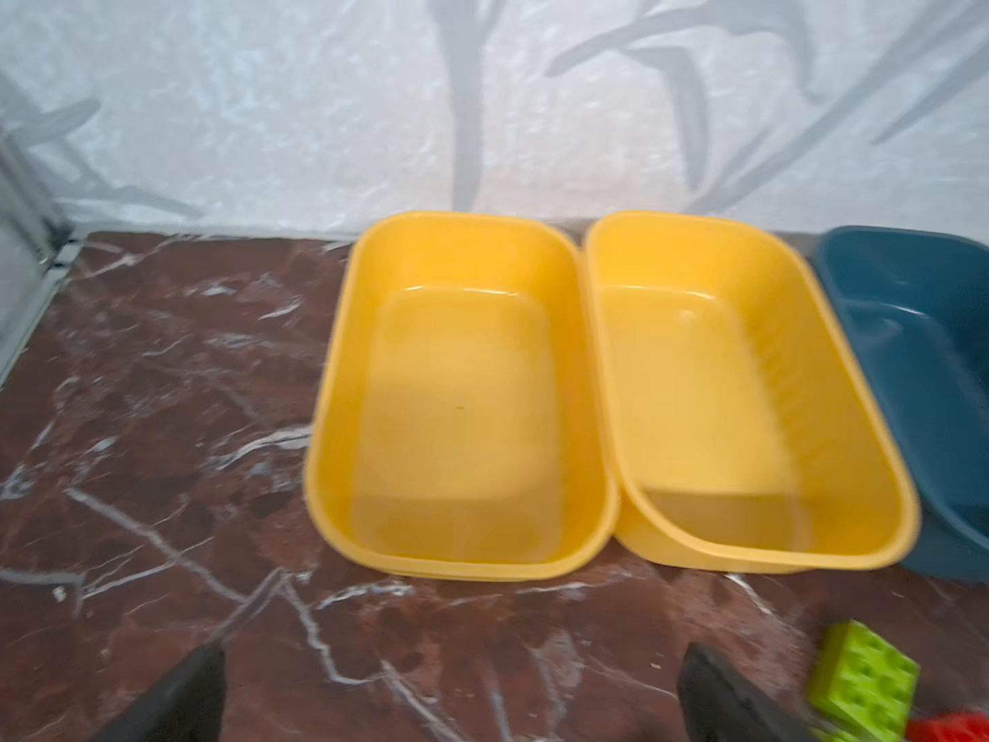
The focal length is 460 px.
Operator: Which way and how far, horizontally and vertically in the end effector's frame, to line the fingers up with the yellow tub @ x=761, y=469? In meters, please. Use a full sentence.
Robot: In the gripper's frame, pointing the fingers straight at the yellow tub @ x=761, y=469 calls for a shift of 0.218 m to the right and 0.090 m down.
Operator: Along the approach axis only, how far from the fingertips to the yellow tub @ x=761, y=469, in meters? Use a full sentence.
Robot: The remaining forward travel before the fingers are even with the yellow tub @ x=761, y=469 is 0.203 m.
